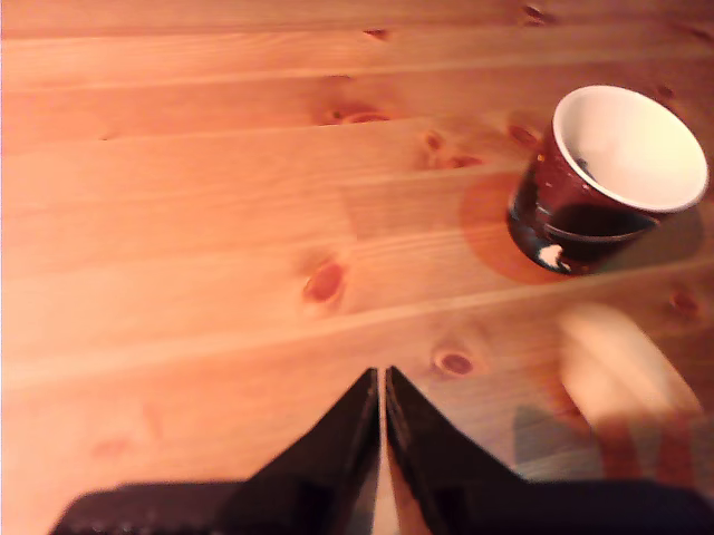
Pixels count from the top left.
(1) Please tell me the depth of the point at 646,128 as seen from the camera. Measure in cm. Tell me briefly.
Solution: The point at 646,128 has a depth from the camera of 28.4 cm.
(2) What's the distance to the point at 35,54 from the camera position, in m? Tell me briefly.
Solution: The camera sees the point at 35,54 at a depth of 0.332 m.
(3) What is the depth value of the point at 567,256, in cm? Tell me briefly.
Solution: From where the picture was taken, the point at 567,256 is about 29.5 cm away.
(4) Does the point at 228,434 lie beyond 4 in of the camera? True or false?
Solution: true
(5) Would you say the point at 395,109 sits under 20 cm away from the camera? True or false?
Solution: false
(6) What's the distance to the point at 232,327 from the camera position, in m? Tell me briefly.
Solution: The range from the camera to the point at 232,327 is 0.265 m.
